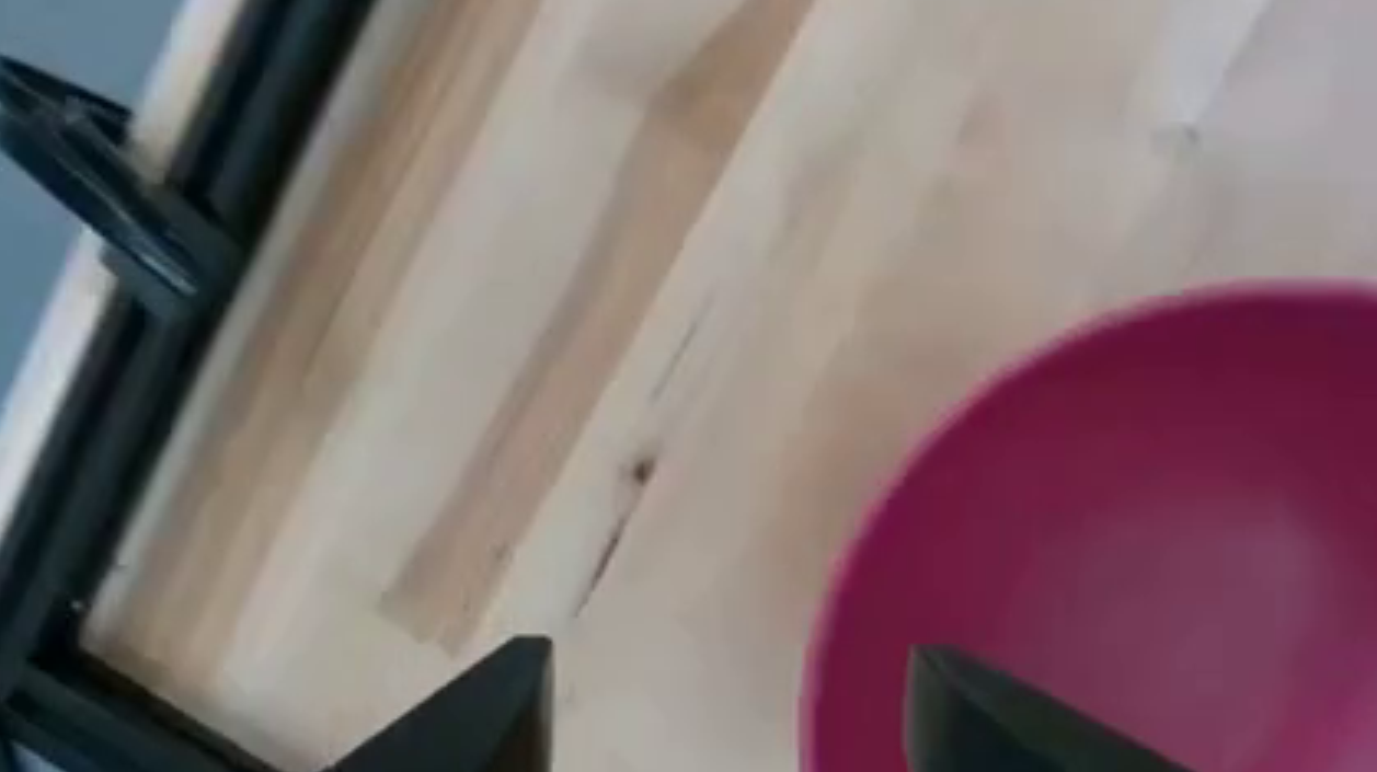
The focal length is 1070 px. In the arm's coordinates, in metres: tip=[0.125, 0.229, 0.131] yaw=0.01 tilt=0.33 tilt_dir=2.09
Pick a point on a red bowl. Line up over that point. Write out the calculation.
Red bowl: pixel (1296, 517)
Spot straight below the gripper: (799, 556)
Offset right in the image ≈ 0.096 m
Offset up in the image ≈ 0.012 m
Image right, in the arm's axes = (cos(yaw), sin(yaw)) = (cos(0.01), sin(0.01)) = (1.000, 0.010)
Image up, in the arm's axes = (-sin(yaw), cos(yaw)) = (-0.010, 1.000)
Move = offset right × image right + offset up × image up = 0.096 × (1.000, 0.010) + 0.012 × (-0.010, 1.000) = (0.096, 0.013) m
Target = tip + move = (0.125, 0.229) + (0.096, 0.013) = (0.221, 0.242) m
Distance to move = √(0.096² + 0.013²) = 0.097 m
Lined up already (within 0.02 m)? 0.097 ≥ 0.02, so no
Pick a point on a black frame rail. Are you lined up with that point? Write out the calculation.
Black frame rail: pixel (27, 691)
Spot straight below the gripper: (799, 556)
Offset right in the image ≈ -0.193 m
Offset up in the image ≈ -0.035 m
Image right, in the arm's axes = (cos(yaw), sin(yaw)) = (cos(0.01), sin(0.01)) = (1.000, 0.010)
Image up, in the arm's axes = (-sin(yaw), cos(yaw)) = (-0.010, 1.000)
Move = offset right × image right + offset up × image up = -0.193 × (1.000, 0.010) + (-0.035) × (-0.010, 1.000) = (-0.193, -0.037) m
Target = tip + move = (0.125, 0.229) + (-0.193, -0.037) = (-0.068, 0.192) m
Distance to move = √((-0.193)² + (-0.037)²) = 0.197 m
Lined up (within 0.02 m)? 0.197 ≥ 0.02, so no
